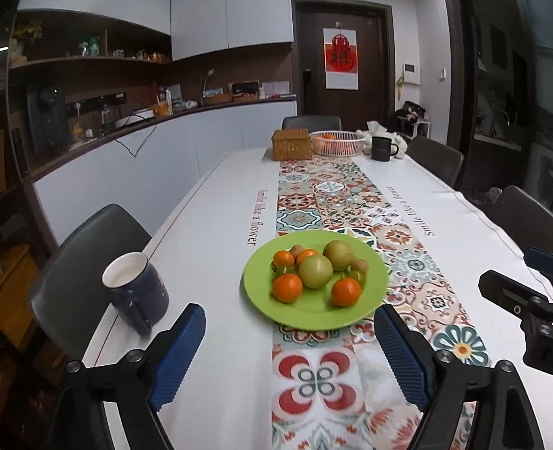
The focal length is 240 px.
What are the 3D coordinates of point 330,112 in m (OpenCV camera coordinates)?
(0.532, -1.157, 2.246)

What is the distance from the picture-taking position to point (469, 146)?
1.46 metres

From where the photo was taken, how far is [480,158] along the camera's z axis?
5.010ft

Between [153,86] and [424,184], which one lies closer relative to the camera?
[424,184]

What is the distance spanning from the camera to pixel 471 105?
1.30 m

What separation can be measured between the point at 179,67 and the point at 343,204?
222.7 cm

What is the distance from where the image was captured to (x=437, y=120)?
166.2cm

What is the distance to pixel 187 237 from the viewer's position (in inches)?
20.31

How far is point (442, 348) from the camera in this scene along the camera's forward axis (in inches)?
8.94

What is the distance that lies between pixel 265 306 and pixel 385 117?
243.7 centimetres

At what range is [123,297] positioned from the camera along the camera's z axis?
26.0 centimetres

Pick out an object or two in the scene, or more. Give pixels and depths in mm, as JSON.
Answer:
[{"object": "patterned runner", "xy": [324, 388], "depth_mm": 217}, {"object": "white tablecloth", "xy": [209, 273], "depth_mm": 404}, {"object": "black mug", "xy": [383, 149], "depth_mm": 889}, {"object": "white basket", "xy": [338, 142], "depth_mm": 933}, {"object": "dark blue mug", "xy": [136, 289], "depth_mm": 275}, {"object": "green plate", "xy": [261, 289], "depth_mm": 340}]

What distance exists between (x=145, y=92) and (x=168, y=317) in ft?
7.17

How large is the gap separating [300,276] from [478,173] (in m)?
2.26

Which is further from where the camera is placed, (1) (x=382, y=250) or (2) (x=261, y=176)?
(2) (x=261, y=176)

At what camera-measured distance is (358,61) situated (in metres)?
1.94

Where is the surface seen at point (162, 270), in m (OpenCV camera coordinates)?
(-0.217, 0.083, 0.422)

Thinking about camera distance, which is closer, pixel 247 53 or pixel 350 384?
pixel 350 384
